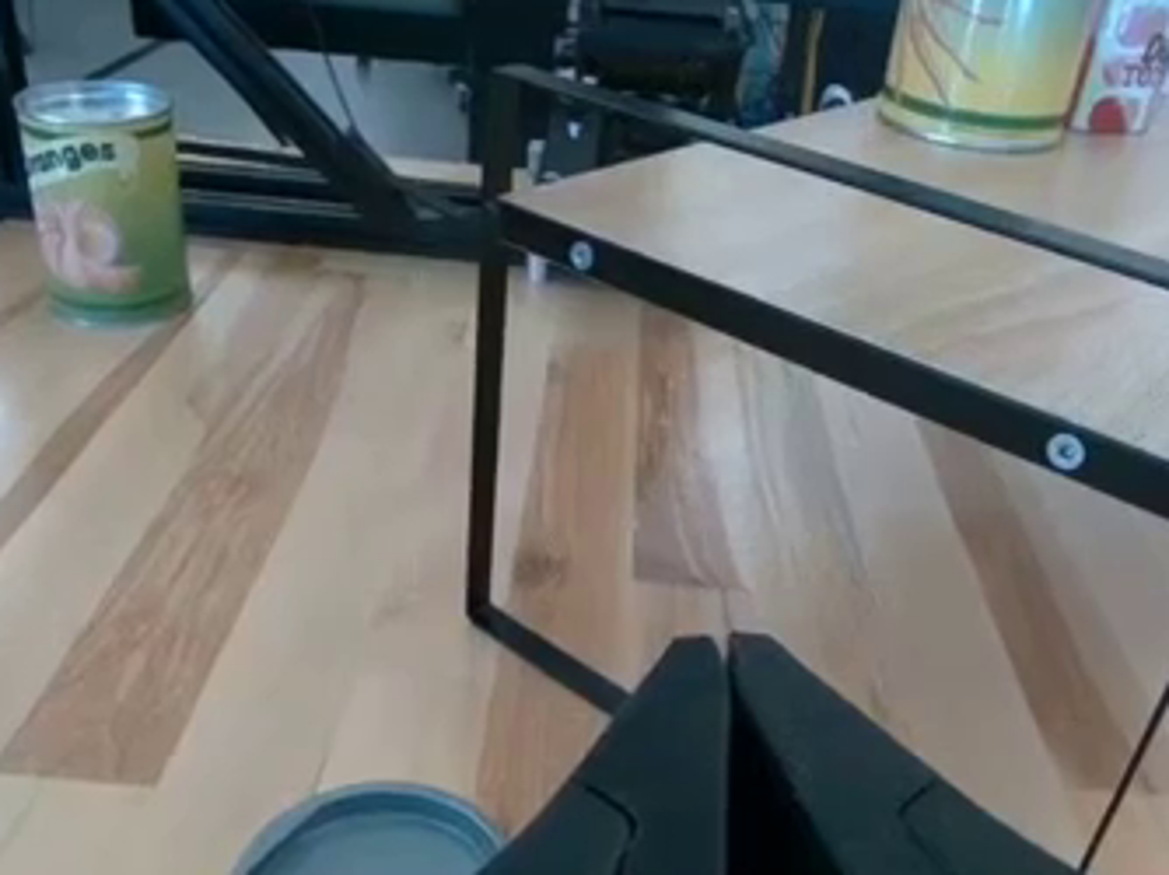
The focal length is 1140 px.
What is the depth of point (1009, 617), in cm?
41.3
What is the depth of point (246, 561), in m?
0.403
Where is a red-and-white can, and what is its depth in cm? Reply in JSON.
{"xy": [1142, 12], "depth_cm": 41.3}
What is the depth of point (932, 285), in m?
0.283
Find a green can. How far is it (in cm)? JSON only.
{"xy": [92, 124], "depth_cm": 49.8}
